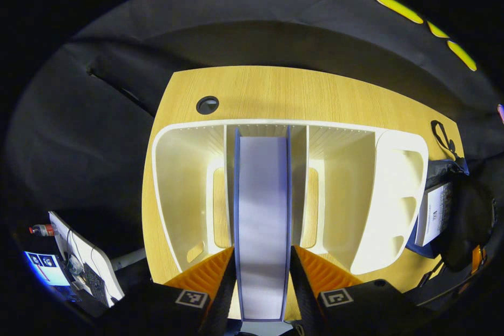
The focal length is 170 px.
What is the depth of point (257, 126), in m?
0.160
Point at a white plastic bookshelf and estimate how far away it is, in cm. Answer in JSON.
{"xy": [397, 198], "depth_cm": 17.8}
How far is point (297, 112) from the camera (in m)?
0.351
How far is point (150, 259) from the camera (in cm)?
29.7
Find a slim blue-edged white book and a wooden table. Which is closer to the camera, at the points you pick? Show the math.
Slim blue-edged white book: pixel (263, 225), depth ≈ 12.7 cm
Wooden table: pixel (273, 91), depth ≈ 35.3 cm
Depths: 12.7 < 35.3
Answer: slim blue-edged white book
